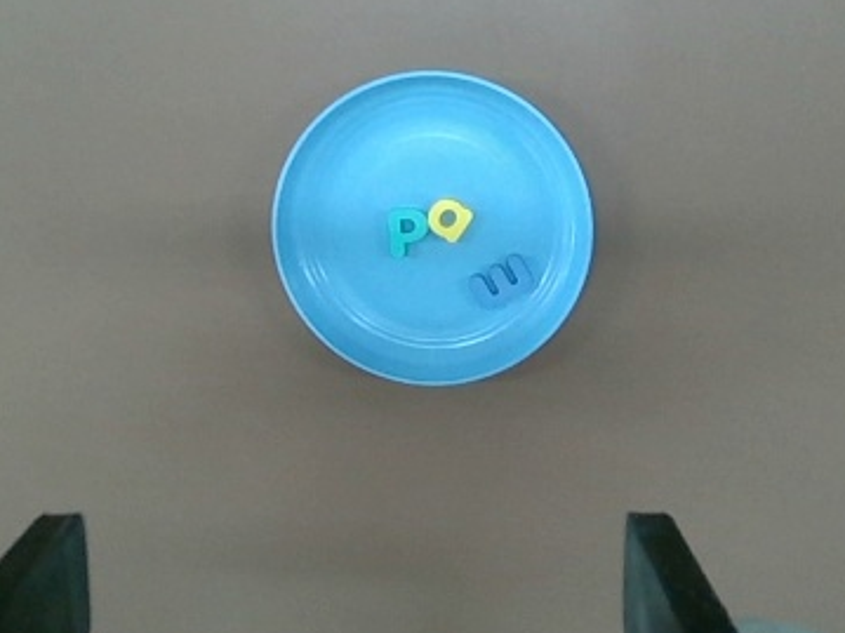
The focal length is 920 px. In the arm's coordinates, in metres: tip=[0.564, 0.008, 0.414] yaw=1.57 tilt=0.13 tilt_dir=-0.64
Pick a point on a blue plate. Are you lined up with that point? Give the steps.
Blue plate: at (434, 203)
Spot straight below the gripper: (450, 161)
Error right in the image ≈ -0.011 m
Error up in the image ≈ -0.026 m
Image right, in the arm's axes = (cos(yaw), sin(yaw)) = (cos(1.57), sin(1.57)) = (0.001, 1.000)
Image up, in the arm's axes = (-sin(yaw), cos(yaw)) = (-1.000, 0.001)
Move = error right · image right + error up · image up = -0.011 · (0.001, 1.000) + (-0.026) · (-1.000, 0.001) = (0.026, -0.011) m
Target = tip + move = (0.564, 0.008) + (0.026, -0.011) = (0.590, -0.003) m
Distance to move = √(0.026² + (-0.011)²) = 0.028 m
Lined up (within 0.02 m)? 0.028 ≥ 0.02, so no
